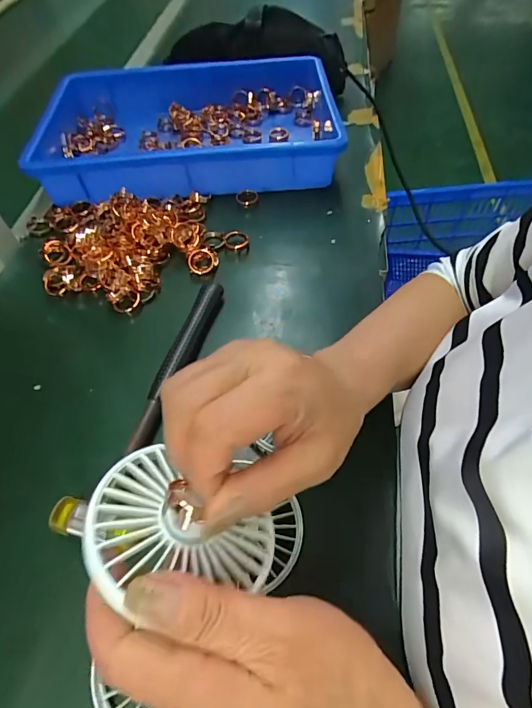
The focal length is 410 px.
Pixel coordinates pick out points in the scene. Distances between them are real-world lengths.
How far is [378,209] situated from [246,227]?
0.159 meters

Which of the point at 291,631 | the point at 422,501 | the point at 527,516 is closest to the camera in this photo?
the point at 291,631

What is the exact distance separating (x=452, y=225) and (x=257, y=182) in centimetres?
82.8

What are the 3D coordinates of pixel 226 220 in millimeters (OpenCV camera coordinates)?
(-46, -158, 479)

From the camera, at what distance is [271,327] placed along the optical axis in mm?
385

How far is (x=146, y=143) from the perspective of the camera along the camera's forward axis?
537 mm

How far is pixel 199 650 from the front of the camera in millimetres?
147

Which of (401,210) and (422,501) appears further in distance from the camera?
(401,210)

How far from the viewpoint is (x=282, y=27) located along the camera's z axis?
0.563 m

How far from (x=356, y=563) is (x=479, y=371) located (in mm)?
150

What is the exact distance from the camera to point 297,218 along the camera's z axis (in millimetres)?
476

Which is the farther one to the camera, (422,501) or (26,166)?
(26,166)

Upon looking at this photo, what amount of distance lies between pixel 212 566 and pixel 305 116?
0.609m

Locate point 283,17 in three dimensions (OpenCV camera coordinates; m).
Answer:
(0.024, -0.461, 0.556)

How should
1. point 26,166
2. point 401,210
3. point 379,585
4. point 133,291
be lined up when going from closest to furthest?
1. point 379,585
2. point 133,291
3. point 26,166
4. point 401,210

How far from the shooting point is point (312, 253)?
1.437 feet

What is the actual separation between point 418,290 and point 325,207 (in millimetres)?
201

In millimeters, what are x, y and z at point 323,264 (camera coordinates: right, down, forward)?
(61, -95, 428)

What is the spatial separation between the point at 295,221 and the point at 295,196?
0.048 metres

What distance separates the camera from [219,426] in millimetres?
162

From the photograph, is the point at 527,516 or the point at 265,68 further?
the point at 265,68

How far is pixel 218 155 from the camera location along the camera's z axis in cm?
44.2

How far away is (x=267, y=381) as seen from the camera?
171 mm
